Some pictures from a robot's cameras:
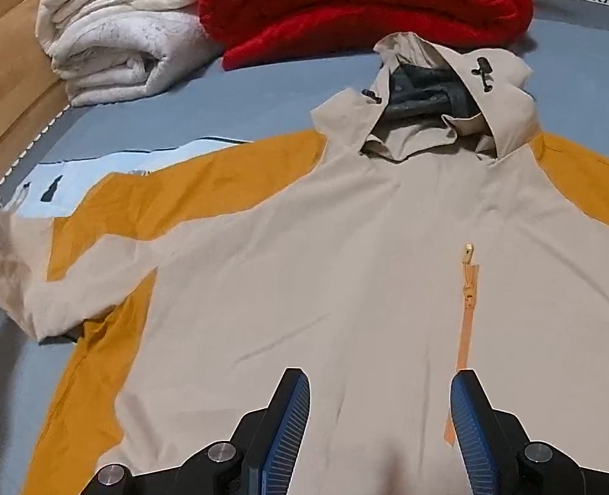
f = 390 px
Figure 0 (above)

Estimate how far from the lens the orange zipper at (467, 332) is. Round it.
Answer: In this image, the depth of the orange zipper at (467, 332) is roughly 10 in.
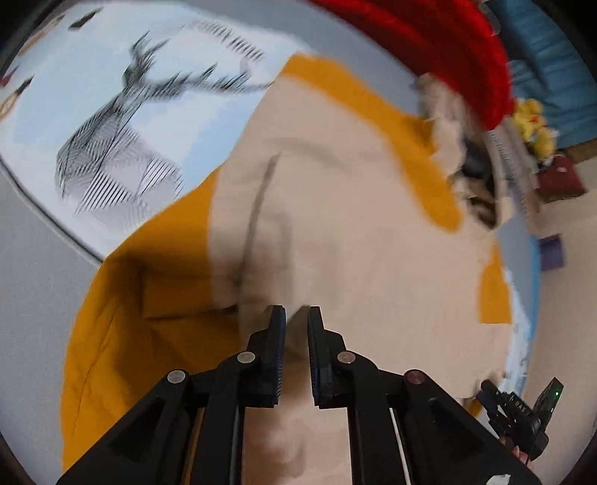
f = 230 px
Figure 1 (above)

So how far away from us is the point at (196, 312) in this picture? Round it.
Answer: The camera sees the point at (196, 312) at a depth of 4 in.
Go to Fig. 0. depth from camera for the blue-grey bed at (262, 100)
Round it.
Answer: The z-distance from the camera to the blue-grey bed at (262, 100) is 23 in.
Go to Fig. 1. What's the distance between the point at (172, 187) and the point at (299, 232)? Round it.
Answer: The vector from the point at (172, 187) to the point at (299, 232) has a length of 4 in.
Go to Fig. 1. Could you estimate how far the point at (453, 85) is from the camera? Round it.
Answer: Judging by eye, the point at (453, 85) is 13 in from the camera.
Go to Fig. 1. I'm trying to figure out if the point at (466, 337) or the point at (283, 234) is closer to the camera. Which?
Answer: Comparing the point at (466, 337) and the point at (283, 234), the smaller distance from the camera belongs to the point at (283, 234).
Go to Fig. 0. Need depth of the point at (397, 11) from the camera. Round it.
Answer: The distance from the camera to the point at (397, 11) is 21 in.
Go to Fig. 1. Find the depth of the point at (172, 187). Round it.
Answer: The estimated depth of the point at (172, 187) from the camera is 5 in.
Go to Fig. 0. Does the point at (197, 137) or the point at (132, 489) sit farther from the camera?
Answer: Between the point at (197, 137) and the point at (132, 489), the greater distance from the camera belongs to the point at (197, 137).
